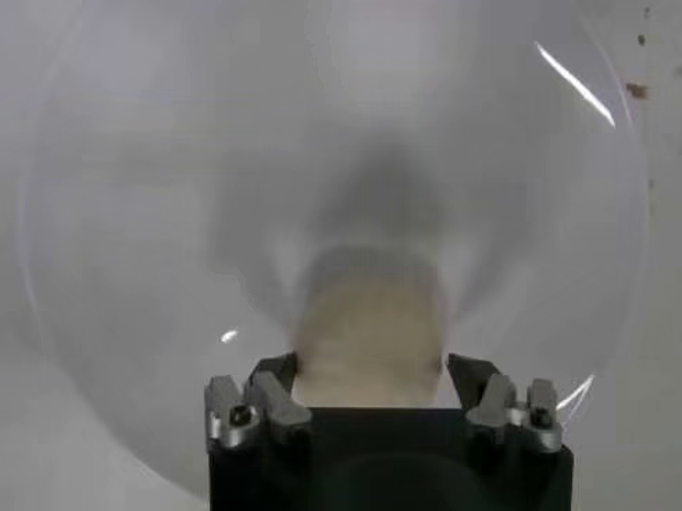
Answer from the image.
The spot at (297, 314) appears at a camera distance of 9.9 inches.
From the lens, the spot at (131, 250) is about 9.3 inches away.
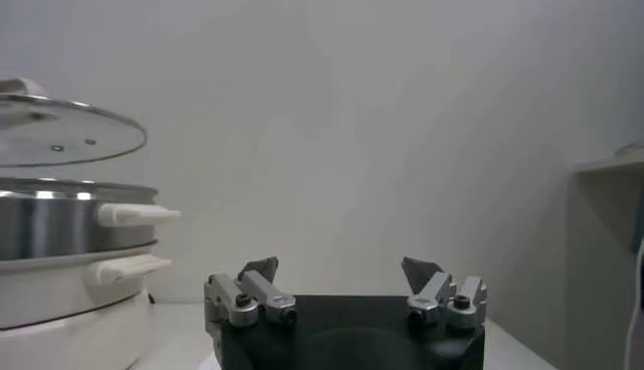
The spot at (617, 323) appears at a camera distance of 28.3 inches.
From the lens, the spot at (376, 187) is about 27.5 inches away.
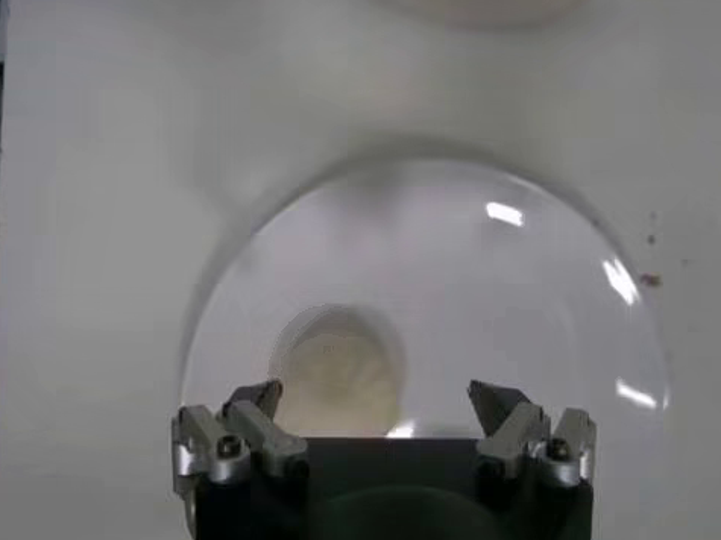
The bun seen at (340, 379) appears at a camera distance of 12.7 inches.
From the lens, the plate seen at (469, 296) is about 13.3 inches away.
